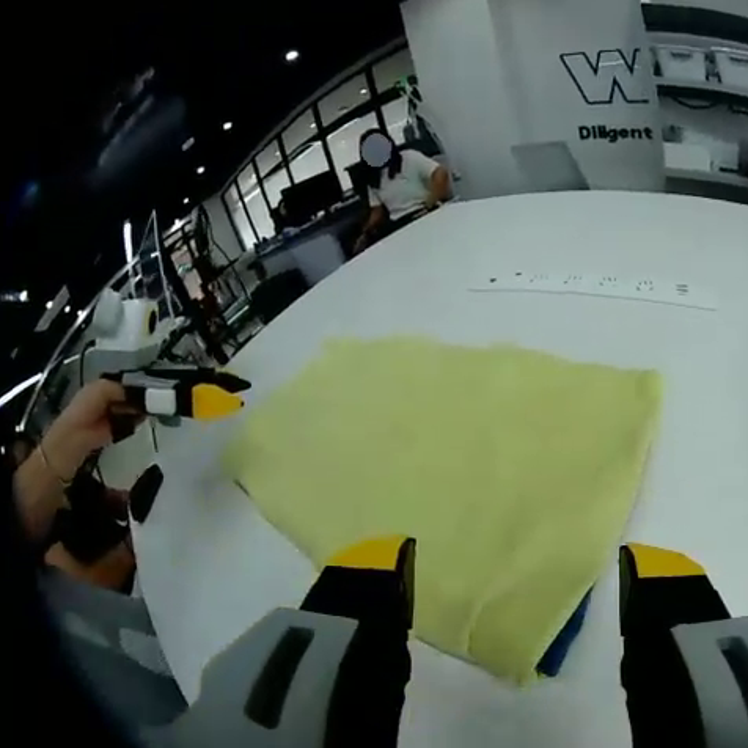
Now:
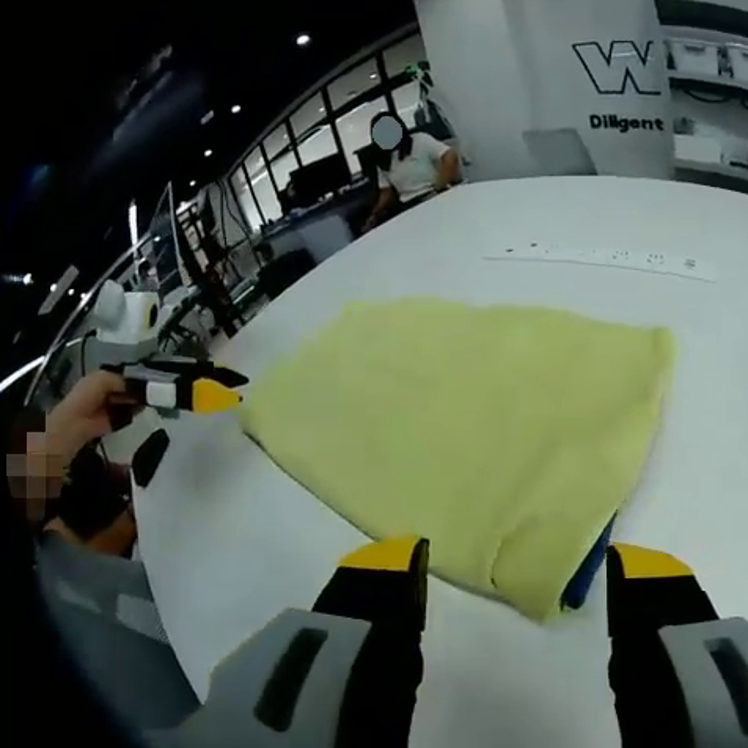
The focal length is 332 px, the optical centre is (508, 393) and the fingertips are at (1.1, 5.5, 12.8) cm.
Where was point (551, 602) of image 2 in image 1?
[529, 667]
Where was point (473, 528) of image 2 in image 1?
[454, 587]
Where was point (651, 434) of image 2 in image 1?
[636, 488]
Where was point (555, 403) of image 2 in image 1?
[537, 457]
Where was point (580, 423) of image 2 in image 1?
[562, 480]
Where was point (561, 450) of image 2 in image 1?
[544, 505]
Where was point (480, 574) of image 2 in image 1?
[457, 640]
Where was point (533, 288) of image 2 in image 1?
[518, 324]
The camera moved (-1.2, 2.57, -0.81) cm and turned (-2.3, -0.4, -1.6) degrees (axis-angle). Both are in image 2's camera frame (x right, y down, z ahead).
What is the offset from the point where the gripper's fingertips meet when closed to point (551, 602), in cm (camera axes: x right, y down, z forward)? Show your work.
Same point in image 1: (529, 667)
Lens distortion: too large to triangulate
Estimated depth: about 12.0 cm
Right of the camera: about 1.8 cm
Down from the camera: about 8.8 cm
From the fingertips = (right, down, depth) - fingertips = (1.8, 8.8, 12.0) - (1.1, 5.5, 12.8) = (0.7, 3.3, -0.8) cm
Would the fingertips close on that exact spot? no
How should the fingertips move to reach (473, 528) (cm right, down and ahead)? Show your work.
Same point in image 1: (454, 587)
Lens distortion: too large to triangulate
Estimated depth: about 15.5 cm
Right of the camera: about -1.7 cm
Down from the camera: about 6.7 cm
From the fingertips = (right, down, depth) - fingertips = (-1.7, 6.7, 15.5) - (1.1, 5.5, 12.8) = (-2.8, 1.2, 2.7) cm
Would the fingertips close on that exact spot? no
